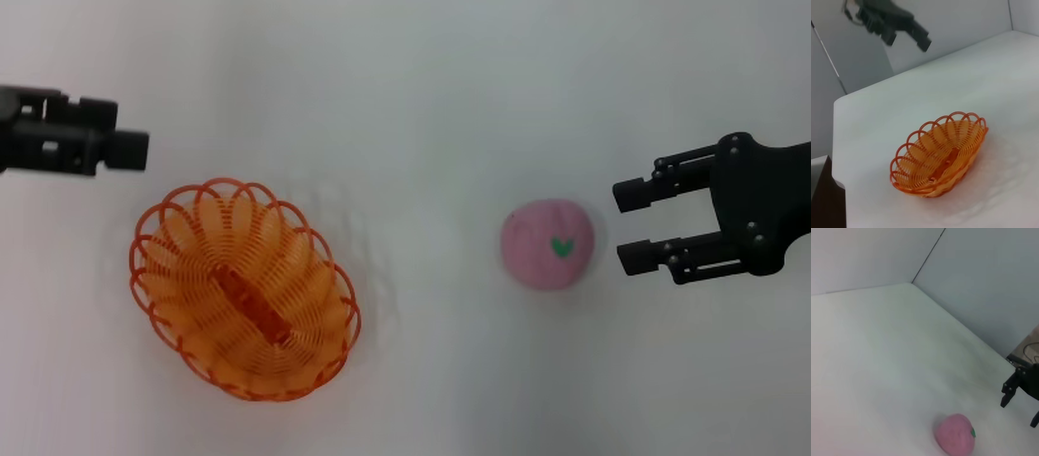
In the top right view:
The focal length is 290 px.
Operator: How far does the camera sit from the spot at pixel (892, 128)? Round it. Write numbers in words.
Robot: twenty-four inches
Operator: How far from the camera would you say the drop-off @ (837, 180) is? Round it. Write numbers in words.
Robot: twenty inches
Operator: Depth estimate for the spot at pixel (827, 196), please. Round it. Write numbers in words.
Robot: thirty-eight inches
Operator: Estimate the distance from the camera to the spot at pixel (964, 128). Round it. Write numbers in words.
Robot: nineteen inches
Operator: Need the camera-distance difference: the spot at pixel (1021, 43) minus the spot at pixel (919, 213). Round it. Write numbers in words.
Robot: seventeen inches
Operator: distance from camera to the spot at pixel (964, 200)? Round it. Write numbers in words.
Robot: fifteen inches
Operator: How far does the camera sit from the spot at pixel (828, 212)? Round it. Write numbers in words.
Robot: thirty-seven inches
